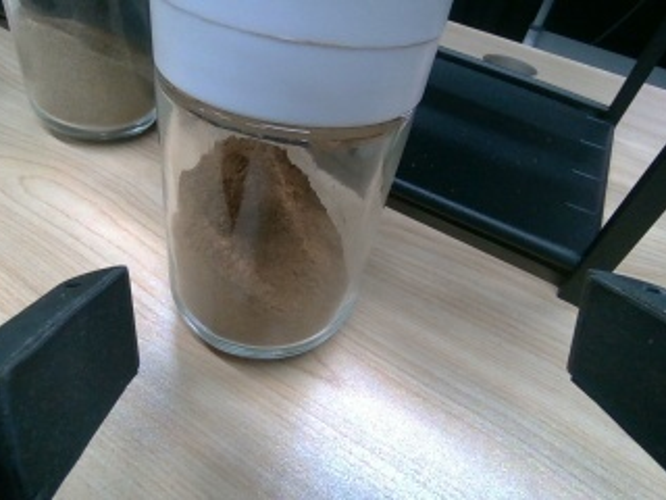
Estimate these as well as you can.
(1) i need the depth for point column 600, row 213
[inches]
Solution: Roughly 8.7 inches from the viewpoint.
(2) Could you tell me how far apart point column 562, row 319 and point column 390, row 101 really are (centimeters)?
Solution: It's about 13.4 centimeters.
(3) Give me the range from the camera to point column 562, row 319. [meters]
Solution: 0.180 meters.
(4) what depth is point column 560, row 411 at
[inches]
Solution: It's 5.8 inches away.
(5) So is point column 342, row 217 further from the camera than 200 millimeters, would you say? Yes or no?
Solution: No.
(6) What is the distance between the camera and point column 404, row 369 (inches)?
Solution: 5.8 inches.
